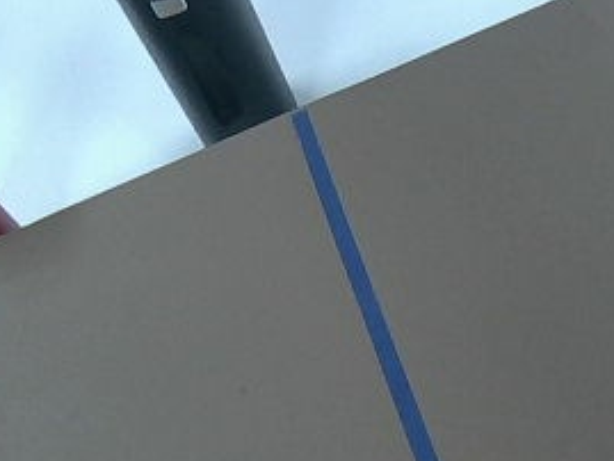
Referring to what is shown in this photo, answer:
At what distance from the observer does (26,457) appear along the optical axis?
0.552 metres

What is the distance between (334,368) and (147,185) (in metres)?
0.171

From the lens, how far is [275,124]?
0.621m

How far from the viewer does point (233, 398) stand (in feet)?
1.758

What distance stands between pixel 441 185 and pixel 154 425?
0.643 ft

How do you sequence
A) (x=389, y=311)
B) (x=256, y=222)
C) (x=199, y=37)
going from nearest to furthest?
1. (x=389, y=311)
2. (x=256, y=222)
3. (x=199, y=37)

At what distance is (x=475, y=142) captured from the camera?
576mm

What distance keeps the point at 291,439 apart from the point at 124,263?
151 mm

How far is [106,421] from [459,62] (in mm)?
277

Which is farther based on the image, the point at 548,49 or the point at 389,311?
the point at 548,49

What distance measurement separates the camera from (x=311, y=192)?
589 millimetres

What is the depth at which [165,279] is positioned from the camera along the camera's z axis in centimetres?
58.6

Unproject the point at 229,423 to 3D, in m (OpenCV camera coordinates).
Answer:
(-0.039, 0.097, 0.529)

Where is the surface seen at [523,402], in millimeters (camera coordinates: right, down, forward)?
(102, 81, 489)

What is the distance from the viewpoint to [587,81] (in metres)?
0.577

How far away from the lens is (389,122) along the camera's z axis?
0.600 metres

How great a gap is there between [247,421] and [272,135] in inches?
6.89

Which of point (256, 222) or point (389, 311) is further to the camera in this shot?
point (256, 222)

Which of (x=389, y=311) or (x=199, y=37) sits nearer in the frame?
(x=389, y=311)

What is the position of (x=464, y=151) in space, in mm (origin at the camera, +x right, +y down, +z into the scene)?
(85, -42, 575)

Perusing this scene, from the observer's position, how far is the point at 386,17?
780 mm

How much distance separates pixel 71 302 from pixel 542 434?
0.271m

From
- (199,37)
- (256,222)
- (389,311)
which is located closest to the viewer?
(389,311)
